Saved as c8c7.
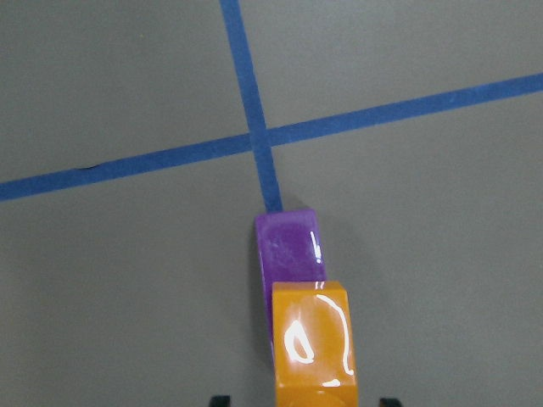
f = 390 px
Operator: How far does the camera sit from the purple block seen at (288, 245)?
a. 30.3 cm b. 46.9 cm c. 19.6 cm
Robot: c. 19.6 cm
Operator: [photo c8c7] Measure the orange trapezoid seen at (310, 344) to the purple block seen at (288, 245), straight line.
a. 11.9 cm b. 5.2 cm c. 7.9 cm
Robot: b. 5.2 cm
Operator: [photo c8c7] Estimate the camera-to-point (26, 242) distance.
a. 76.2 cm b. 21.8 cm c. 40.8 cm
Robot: b. 21.8 cm
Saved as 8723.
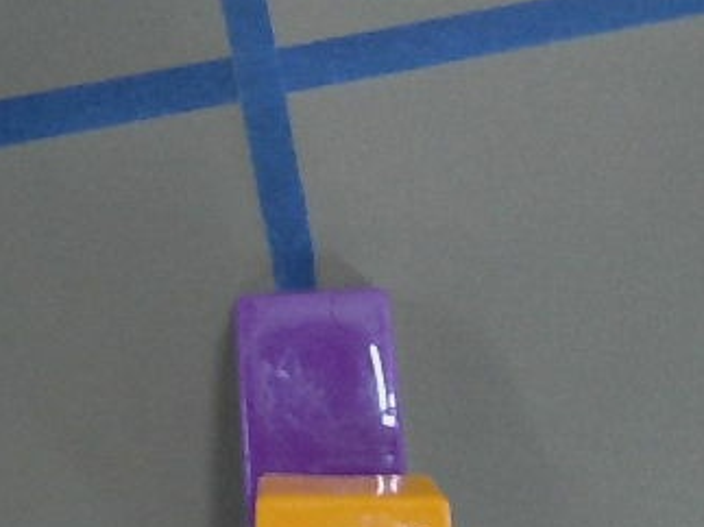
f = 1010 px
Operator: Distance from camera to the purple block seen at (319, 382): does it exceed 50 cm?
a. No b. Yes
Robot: a. No
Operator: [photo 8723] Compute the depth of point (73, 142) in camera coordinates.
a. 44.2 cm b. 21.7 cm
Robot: b. 21.7 cm
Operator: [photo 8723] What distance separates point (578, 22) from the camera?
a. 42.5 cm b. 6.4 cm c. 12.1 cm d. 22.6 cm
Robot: d. 22.6 cm
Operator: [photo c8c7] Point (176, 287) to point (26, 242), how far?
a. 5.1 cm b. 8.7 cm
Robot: b. 8.7 cm
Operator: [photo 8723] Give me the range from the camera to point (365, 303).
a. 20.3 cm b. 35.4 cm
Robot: a. 20.3 cm
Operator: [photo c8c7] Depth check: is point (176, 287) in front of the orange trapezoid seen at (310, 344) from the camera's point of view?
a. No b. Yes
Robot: a. No
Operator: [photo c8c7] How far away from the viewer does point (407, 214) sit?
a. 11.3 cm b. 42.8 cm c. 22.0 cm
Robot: c. 22.0 cm
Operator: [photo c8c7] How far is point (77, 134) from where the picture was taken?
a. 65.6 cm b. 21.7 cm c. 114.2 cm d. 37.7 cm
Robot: b. 21.7 cm
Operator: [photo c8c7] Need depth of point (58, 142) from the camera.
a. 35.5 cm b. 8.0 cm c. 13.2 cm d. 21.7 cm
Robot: d. 21.7 cm
